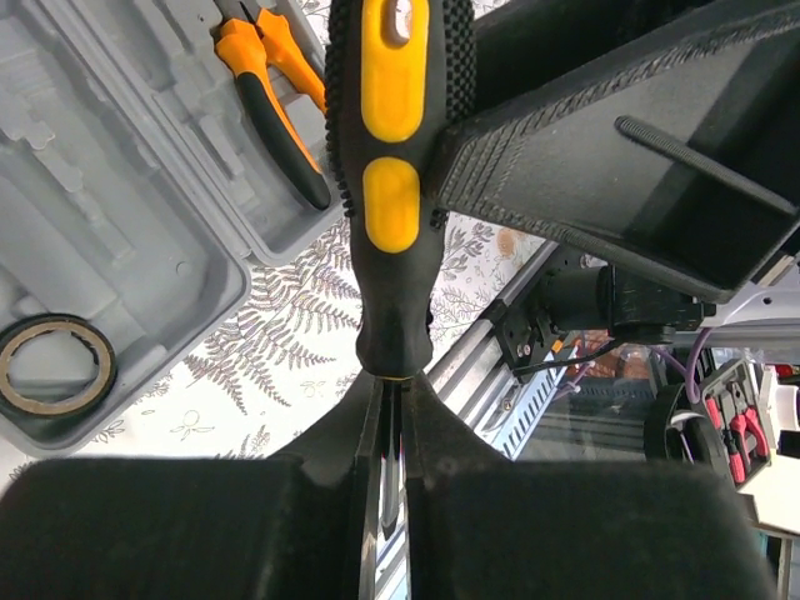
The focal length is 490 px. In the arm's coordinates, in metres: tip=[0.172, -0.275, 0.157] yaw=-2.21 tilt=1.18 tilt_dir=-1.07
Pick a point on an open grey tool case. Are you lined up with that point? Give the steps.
Open grey tool case: at (113, 225)
Where the gripper would land, going straight down: (191, 366)
Gap right in the image ≈ -0.044 m
Gap up in the image ≈ 0.064 m
Image right, in the arm's axes = (cos(yaw), sin(yaw)) = (cos(-2.21), sin(-2.21)) = (-0.597, -0.803)
Image up, in the arm's axes = (-sin(yaw), cos(yaw)) = (0.803, -0.597)
Move = gap right * image right + gap up * image up = -0.044 * (-0.597, -0.803) + 0.064 * (0.803, -0.597) = (0.078, -0.003) m
Target = tip + move = (0.172, -0.275) + (0.078, -0.003) = (0.250, -0.278) m
Distance to move = sqrt(0.078^2 + (-0.003)^2) = 0.078 m
Lined up (within 0.02 m)? 0.078 >= 0.02, so no
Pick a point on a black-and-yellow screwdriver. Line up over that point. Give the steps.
Black-and-yellow screwdriver: at (394, 188)
Where the gripper would land, going straight down: (191, 366)
Gap right in the image ≈ -0.051 m (measured in the arm's xy plane; from this camera angle, the point appears right of the landing spot)
Gap up in the image ≈ 0.029 m
Image right, in the arm's axes = (cos(yaw), sin(yaw)) = (cos(-2.21), sin(-2.21)) = (-0.597, -0.803)
Image up, in the arm's axes = (-sin(yaw), cos(yaw)) = (0.803, -0.597)
Move = gap right * image right + gap up * image up = -0.051 * (-0.597, -0.803) + 0.029 * (0.803, -0.597) = (0.054, 0.024) m
Target = tip + move = (0.172, -0.275) + (0.054, 0.024) = (0.226, -0.251) m
Distance to move = sqrt(0.054^2 + 0.024^2) = 0.059 m
Lined up already (within 0.02 m)? 0.059 >= 0.02, so no
